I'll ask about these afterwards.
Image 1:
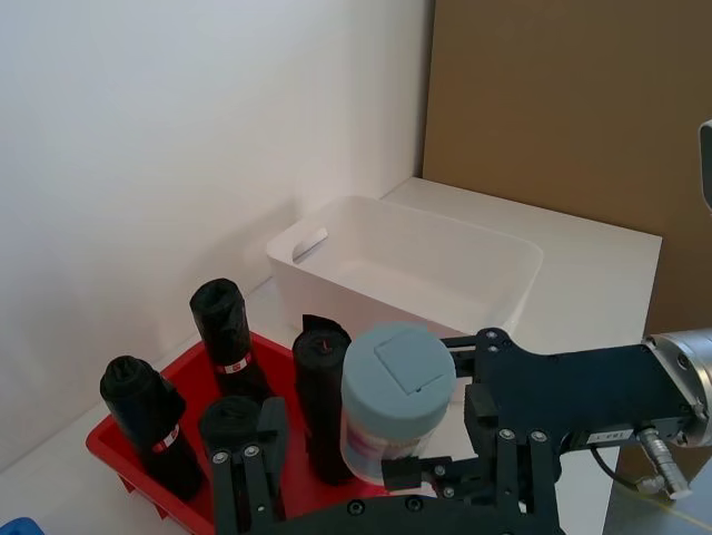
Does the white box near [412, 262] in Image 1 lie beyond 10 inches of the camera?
yes

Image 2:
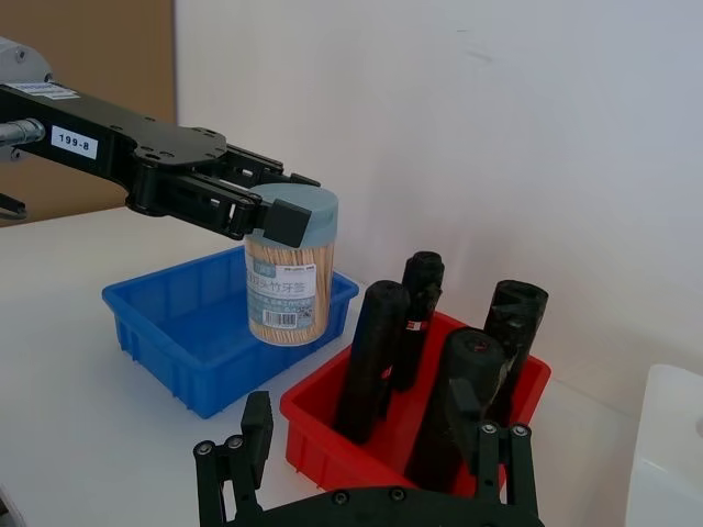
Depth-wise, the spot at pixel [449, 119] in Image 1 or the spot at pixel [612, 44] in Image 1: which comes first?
The spot at pixel [612, 44] in Image 1 is closer.

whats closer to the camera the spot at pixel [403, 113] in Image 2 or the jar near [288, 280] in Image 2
That's the jar near [288, 280] in Image 2.

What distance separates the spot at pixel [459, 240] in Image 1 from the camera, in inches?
It's about 23.1 inches away.

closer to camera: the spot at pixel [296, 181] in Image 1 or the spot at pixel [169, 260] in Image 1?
The spot at pixel [169, 260] in Image 1, it seems.

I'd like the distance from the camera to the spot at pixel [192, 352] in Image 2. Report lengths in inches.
About 19.4 inches.

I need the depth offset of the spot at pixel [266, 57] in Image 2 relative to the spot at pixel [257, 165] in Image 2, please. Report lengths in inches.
16.8 inches.

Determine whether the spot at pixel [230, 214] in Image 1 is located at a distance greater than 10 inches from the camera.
yes

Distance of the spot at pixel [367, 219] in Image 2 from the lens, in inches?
It's roughly 26.0 inches from the lens.

